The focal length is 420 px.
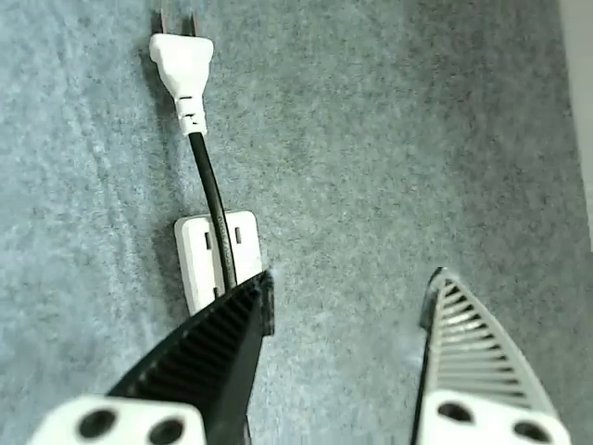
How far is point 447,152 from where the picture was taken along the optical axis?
234mm

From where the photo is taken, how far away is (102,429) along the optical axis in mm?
71

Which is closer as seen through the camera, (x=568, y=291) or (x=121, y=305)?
(x=121, y=305)

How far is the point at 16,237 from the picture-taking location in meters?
0.15

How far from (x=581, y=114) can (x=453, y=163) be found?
0.377 ft

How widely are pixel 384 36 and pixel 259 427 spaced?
0.20 metres

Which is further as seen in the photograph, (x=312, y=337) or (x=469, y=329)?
(x=312, y=337)

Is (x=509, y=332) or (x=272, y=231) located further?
(x=509, y=332)

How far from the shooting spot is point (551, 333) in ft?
0.86

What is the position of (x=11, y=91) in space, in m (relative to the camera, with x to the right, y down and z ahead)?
(-0.104, -0.048, 0.153)

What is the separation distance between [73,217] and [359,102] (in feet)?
0.46

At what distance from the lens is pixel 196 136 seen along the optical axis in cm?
16.1

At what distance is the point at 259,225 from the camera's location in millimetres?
190

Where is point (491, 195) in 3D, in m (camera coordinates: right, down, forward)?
(0.114, -0.016, 0.246)

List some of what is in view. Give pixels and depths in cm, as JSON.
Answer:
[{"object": "white two-prong plug", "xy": [182, 62], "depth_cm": 16.1}, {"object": "white outlet socket", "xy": [206, 256], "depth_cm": 16.2}]

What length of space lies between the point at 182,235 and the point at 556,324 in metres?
0.24

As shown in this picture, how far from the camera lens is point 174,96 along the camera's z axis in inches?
6.43

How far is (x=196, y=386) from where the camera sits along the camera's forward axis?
85 mm
